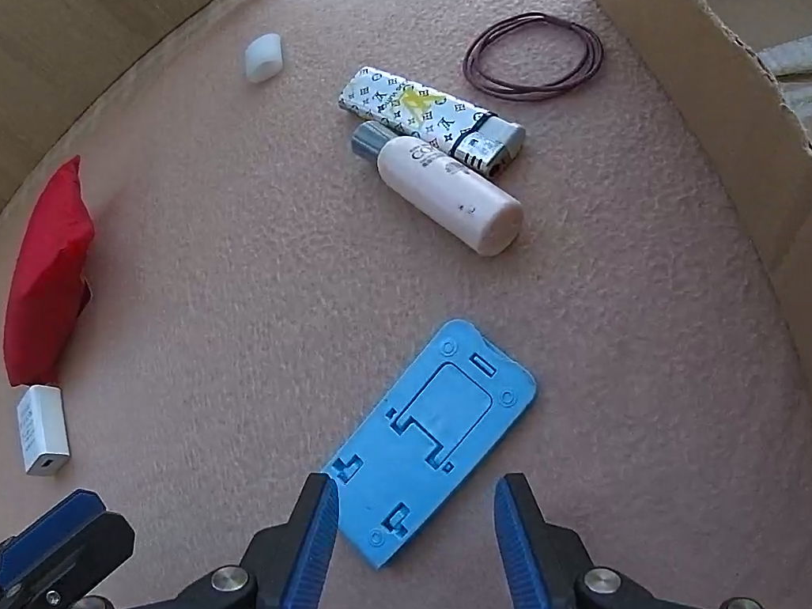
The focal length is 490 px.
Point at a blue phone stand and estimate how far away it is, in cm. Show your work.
Position in the image: (432, 442)
Edge pixels: (376, 405), (464, 480)
Size in the image = sqrt((464 - 376)^2 + (480 - 405)^2) = 116 px
True size ≈ 3.5 cm
Depth = focal length * true size / size in the image = 490 * 3.5 / 116 = 14.8 cm
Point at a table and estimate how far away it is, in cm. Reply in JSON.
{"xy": [254, 304], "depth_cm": 18.9}
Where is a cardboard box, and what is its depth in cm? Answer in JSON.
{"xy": [729, 74], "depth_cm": 8.1}
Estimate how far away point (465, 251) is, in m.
0.157
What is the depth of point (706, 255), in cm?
12.5
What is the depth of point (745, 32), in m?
0.120
